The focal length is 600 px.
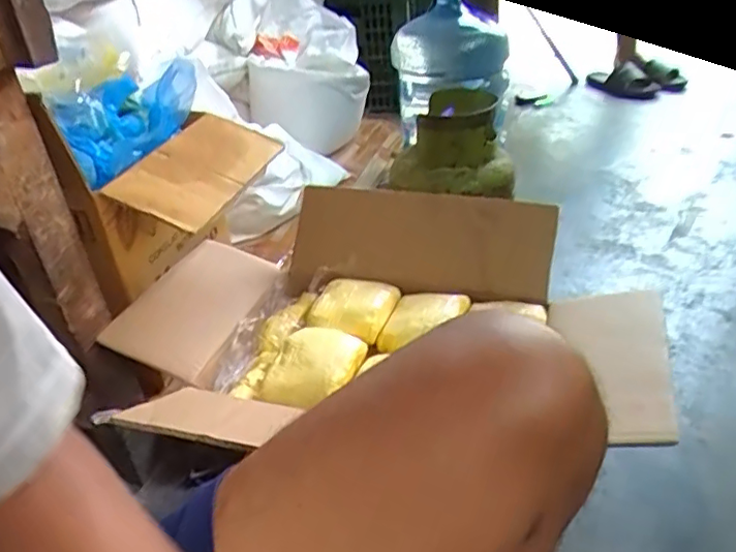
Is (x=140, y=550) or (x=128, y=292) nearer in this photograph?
(x=140, y=550)

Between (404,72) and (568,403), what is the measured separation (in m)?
1.472

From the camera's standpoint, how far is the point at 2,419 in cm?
27.8

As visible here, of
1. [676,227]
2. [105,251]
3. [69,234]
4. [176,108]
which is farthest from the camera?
[676,227]

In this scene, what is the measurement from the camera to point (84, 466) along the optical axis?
0.309 m

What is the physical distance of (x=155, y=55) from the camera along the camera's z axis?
132.6 cm

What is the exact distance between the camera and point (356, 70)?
1.804 m

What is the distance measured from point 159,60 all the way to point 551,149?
1.176m

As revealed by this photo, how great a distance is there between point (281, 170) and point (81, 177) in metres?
0.849

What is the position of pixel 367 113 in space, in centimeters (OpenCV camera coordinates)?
(-0.2, -66.5, 244.4)

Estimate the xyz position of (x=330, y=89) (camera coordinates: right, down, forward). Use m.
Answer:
(-0.102, -0.502, 1.609)

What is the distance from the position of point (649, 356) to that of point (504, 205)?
0.298m

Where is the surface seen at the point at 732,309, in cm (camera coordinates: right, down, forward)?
(63.4, 5.8, 104.1)

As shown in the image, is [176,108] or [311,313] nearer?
[311,313]

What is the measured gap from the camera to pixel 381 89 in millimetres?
2372

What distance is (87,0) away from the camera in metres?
1.145

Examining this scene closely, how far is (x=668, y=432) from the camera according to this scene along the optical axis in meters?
0.495

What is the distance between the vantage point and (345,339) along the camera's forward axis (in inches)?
26.45

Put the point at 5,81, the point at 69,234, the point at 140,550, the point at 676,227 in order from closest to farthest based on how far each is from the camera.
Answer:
the point at 140,550 < the point at 5,81 < the point at 69,234 < the point at 676,227

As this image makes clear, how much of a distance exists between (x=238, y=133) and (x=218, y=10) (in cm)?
95.4

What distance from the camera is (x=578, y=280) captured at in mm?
1176

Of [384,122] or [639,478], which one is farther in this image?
[384,122]

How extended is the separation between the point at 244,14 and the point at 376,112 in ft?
2.105
